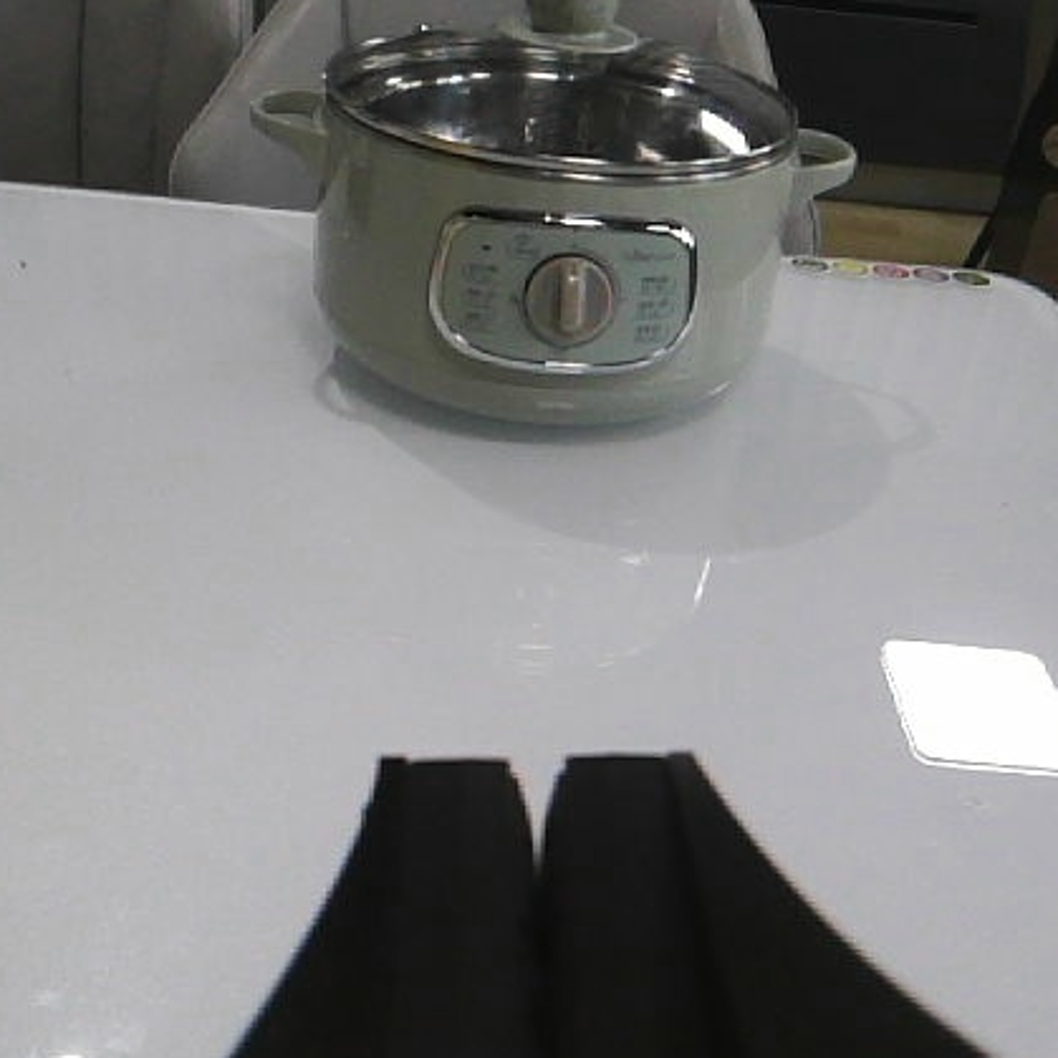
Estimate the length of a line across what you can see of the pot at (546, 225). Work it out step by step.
Actual span ≈ 18.1 cm
Edges: (539, 419), (558, 46)
Span in the image = √((558 − 539)² + (419 − 46)²) = 373 px
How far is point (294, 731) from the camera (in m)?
0.428
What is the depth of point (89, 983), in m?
0.341
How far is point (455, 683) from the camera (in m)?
0.454
